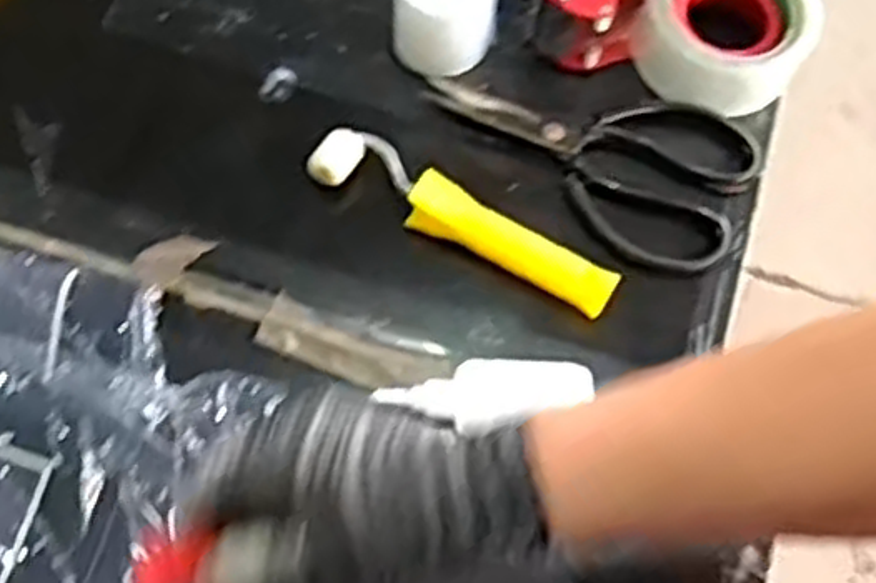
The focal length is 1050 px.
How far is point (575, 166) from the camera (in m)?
0.670
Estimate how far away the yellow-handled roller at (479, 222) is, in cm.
65.6
